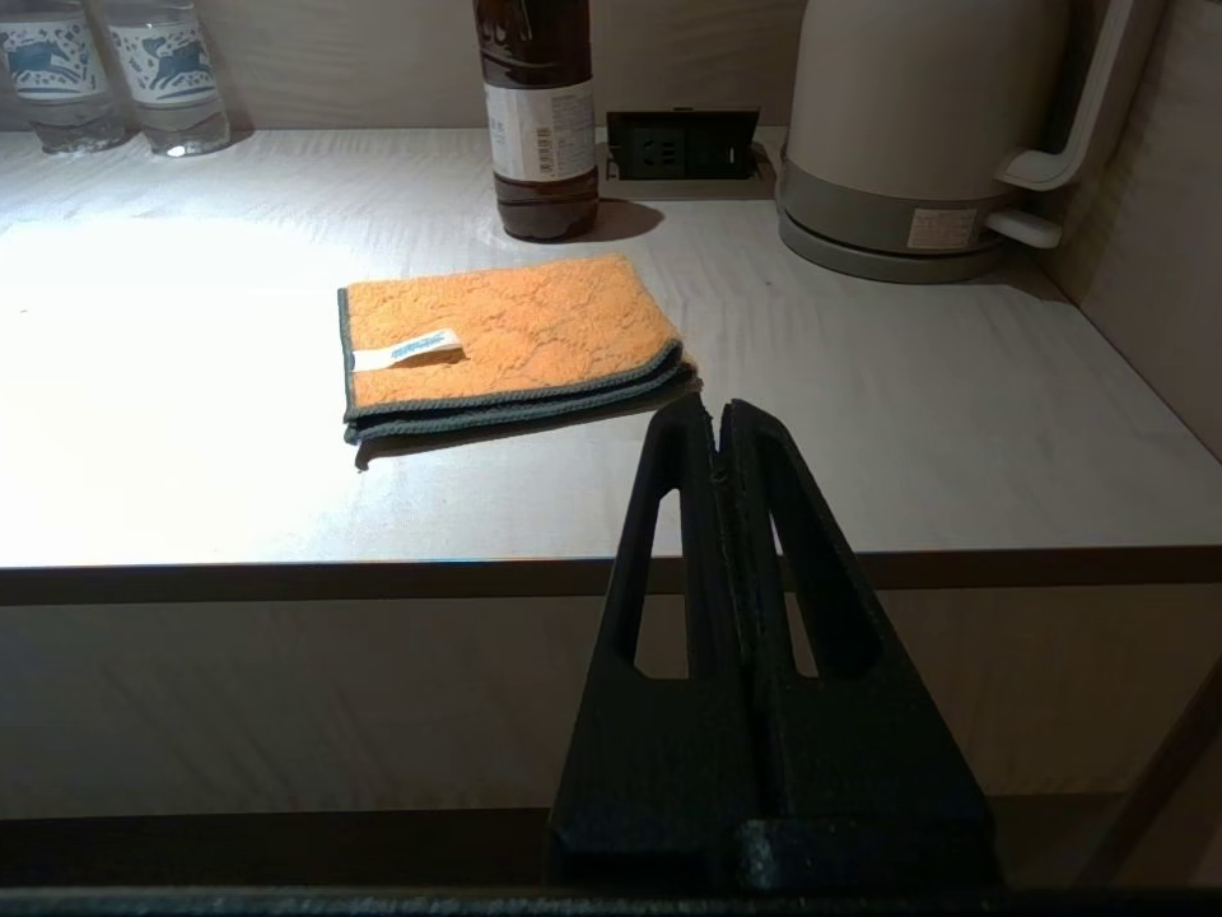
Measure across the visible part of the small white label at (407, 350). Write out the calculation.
Real size ~ 4.7 cm
Edge pixels: (355, 364), (457, 337)
Size in the image = sqrt((457 - 355)**2 + (364 - 337)**2) = 106 px
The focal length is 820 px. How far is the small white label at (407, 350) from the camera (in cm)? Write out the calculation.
Depth = focal length * real size / size in the image = 820 * 4.7 / 106 = 36.4 cm
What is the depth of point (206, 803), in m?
0.38
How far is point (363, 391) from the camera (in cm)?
34.6
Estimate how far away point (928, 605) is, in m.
0.31
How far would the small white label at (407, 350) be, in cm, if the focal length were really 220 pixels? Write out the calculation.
Depth = focal length * real size / size in the image = 220 * 4.7 / 106 = 9.8 cm
